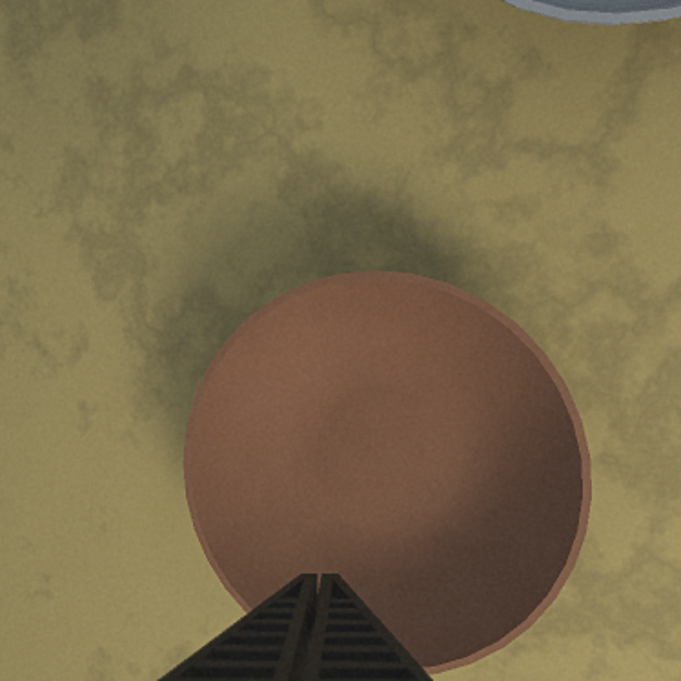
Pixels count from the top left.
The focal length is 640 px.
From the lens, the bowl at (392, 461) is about 27.9 cm away.
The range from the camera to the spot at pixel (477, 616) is 24.8 cm.
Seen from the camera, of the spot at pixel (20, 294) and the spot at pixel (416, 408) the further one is the spot at pixel (20, 294).
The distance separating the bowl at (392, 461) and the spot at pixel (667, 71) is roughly 18.7 cm.
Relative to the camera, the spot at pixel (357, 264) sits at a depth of 28.4 cm.
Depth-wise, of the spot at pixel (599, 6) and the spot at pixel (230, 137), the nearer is the spot at pixel (599, 6).
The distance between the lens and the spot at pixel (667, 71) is 25.3 cm.
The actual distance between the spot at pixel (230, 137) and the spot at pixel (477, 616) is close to 23.0 cm.
